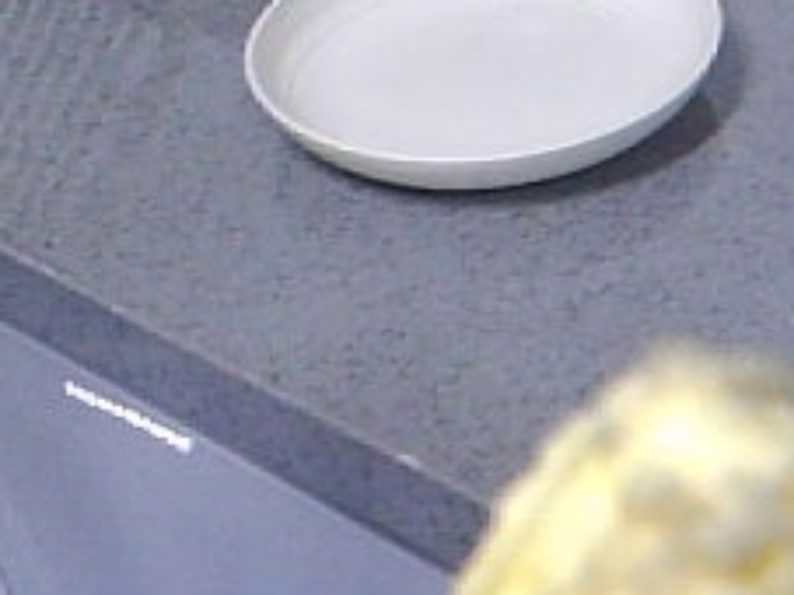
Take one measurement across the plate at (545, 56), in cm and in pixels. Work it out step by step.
Real size ≈ 19.6 cm
Edge pixels: (246, 56), (715, 56)
Apparent size = 715 - 246 = 469 px
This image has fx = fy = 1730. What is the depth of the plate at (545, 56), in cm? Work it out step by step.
Distance = focal length * real size / apparent size = 1730 * 19.6 / 469 = 72.3 cm
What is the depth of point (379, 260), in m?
0.662
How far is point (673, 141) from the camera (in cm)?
70.4
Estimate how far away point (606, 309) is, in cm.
62.5
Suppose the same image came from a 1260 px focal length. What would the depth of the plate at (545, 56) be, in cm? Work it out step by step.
Distance = focal length * real size / apparent size = 1260 * 19.6 / 469 = 52.7 cm
